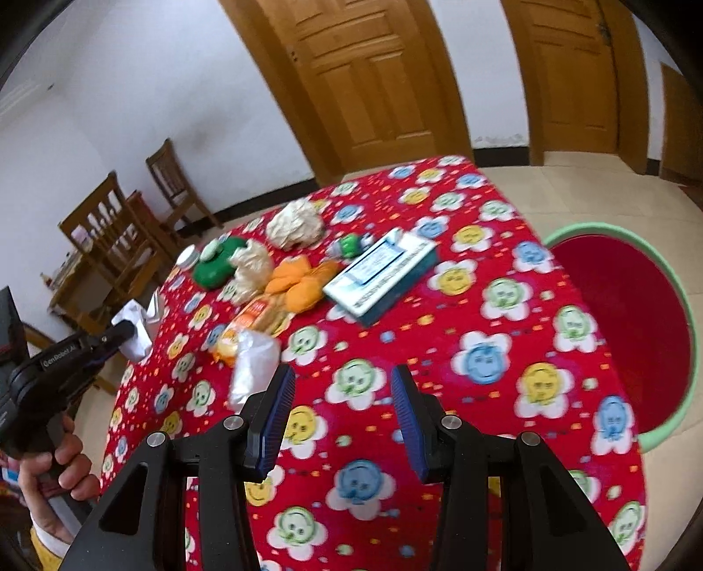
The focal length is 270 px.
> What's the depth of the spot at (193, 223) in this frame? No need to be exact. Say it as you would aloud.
Two hundred eleven centimetres.
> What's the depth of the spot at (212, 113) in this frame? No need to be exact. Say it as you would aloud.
One hundred thirty centimetres.
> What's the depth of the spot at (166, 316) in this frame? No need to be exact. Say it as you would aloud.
Thirty-six centimetres.
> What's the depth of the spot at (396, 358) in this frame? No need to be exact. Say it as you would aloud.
Eighteen centimetres.
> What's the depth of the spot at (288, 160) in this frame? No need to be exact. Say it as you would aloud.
One hundred fifty-five centimetres.
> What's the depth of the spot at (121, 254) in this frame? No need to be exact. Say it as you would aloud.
One hundred four centimetres.
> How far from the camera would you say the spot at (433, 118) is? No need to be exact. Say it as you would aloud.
One hundred twenty-eight centimetres.
